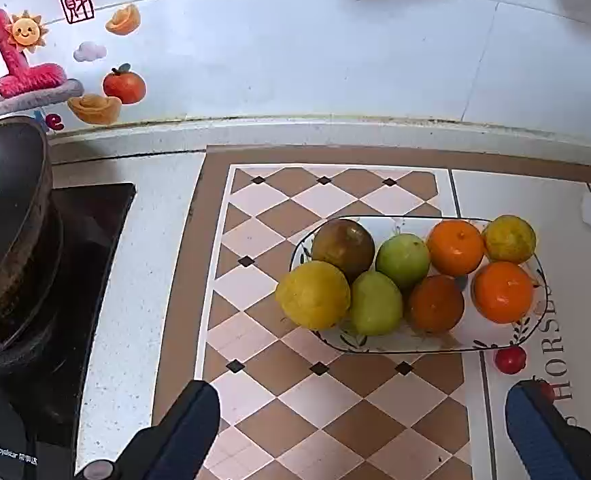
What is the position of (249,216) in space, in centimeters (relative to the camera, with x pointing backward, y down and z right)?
(-50.3, -2.9, -5.6)

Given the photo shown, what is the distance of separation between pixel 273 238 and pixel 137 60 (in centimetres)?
28.5

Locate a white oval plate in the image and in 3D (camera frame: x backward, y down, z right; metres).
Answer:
(493, 344), at (-0.368, 0.103, 0.193)

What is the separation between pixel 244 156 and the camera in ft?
1.838

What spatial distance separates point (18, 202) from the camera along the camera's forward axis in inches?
16.58

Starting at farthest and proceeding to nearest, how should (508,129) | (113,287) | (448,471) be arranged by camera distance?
(508,129), (113,287), (448,471)

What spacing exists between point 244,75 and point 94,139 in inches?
9.80

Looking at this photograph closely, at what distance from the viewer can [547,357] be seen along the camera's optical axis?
0.376m

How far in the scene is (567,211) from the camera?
483mm

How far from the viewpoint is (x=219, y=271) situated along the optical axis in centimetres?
46.3

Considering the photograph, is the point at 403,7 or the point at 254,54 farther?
the point at 254,54

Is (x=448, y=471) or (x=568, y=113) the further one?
(x=568, y=113)

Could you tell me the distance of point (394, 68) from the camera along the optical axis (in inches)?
18.09

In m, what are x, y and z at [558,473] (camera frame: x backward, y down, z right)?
(-0.067, 0.051, 0.056)

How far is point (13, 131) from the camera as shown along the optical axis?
41.7 centimetres

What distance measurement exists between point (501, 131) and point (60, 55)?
60.1cm

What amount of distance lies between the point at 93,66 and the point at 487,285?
0.537m

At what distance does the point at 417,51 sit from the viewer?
17.13 inches
